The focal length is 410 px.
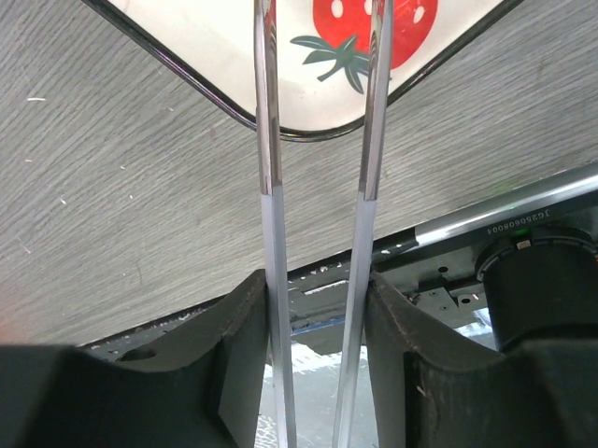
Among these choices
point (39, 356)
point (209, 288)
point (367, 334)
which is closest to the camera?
point (39, 356)

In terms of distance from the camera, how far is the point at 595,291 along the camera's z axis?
188 mm

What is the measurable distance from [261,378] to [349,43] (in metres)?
0.131

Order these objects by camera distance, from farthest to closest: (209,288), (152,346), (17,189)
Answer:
(209,288) → (17,189) → (152,346)

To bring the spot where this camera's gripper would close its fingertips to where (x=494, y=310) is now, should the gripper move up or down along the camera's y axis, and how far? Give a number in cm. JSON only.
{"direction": "down", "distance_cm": 2.8}

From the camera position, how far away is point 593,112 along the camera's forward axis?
173mm

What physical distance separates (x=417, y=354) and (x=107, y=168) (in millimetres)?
223

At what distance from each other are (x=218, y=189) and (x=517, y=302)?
0.175 meters

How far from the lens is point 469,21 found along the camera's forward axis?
142 millimetres

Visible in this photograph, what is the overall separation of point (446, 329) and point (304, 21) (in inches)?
5.15

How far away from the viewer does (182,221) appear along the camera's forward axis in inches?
10.50

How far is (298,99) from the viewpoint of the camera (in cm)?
17.9

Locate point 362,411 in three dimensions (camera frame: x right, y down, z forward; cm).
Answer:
(6.6, 19.6, 41.6)

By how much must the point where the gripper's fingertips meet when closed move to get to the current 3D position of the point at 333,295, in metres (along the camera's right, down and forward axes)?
(0.020, 0.034, 0.156)

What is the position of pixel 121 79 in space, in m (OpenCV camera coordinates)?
(-0.084, -0.069, 0.197)

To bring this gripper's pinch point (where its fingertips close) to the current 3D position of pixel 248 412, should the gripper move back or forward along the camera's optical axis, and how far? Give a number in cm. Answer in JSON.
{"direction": "back", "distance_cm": 4.8}

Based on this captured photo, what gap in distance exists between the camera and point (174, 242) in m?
0.285

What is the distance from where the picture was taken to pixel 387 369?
0.089 meters

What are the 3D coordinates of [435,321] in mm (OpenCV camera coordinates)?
(32, 23, 93)

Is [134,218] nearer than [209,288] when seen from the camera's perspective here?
Yes

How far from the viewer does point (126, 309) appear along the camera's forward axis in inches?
14.32

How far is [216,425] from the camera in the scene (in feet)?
0.238

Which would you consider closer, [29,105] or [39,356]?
[39,356]

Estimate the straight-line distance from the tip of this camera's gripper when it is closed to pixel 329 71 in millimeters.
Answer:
88

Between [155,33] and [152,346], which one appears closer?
[152,346]

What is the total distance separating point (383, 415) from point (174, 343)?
5.2 centimetres

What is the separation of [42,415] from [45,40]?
20.4 cm
